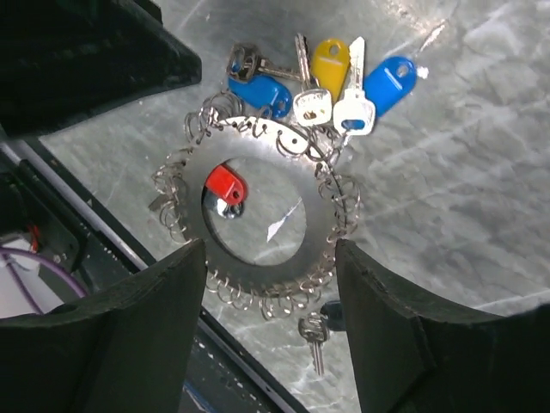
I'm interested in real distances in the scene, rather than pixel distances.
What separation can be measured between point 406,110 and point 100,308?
17.7 centimetres

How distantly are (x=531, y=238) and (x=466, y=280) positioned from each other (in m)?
0.042

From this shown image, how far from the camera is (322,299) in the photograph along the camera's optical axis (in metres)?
0.251

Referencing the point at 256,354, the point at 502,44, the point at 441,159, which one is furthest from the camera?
the point at 256,354

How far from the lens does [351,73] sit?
19.6 cm

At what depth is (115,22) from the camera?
0.386ft

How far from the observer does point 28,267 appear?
0.417 m

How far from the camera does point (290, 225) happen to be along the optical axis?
9.61 inches

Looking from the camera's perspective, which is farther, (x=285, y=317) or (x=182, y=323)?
(x=285, y=317)

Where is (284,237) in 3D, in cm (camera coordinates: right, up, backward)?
(0.2, -2.4, -24.9)

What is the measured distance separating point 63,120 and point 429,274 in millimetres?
208

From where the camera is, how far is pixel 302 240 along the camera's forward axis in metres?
0.242

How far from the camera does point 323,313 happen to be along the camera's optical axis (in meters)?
0.250

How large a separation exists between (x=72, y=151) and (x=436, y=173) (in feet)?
1.056

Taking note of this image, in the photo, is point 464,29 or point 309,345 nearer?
point 464,29

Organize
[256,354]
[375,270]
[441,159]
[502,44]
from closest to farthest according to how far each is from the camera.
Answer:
[375,270]
[502,44]
[441,159]
[256,354]

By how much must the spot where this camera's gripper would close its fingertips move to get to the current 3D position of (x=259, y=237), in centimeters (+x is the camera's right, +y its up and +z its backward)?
(-1.2, -0.7, -11.0)

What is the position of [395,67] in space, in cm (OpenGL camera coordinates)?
(6.3, 7.5, -18.5)

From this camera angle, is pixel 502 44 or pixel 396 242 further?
pixel 396 242

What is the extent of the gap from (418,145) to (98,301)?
17.5cm

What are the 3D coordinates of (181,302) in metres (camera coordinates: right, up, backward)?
(-0.033, -0.032, -0.111)

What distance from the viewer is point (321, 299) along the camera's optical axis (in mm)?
251

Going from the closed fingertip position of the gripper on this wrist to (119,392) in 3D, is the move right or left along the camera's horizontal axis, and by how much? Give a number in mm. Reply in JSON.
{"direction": "left", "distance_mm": 30}

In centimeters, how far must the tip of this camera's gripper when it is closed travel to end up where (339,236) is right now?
9.2

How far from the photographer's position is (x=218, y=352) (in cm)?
32.1

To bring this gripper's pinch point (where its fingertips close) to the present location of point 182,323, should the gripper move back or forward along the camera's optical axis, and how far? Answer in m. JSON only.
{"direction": "back", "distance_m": 0.037}

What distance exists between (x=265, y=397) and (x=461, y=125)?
0.930 ft
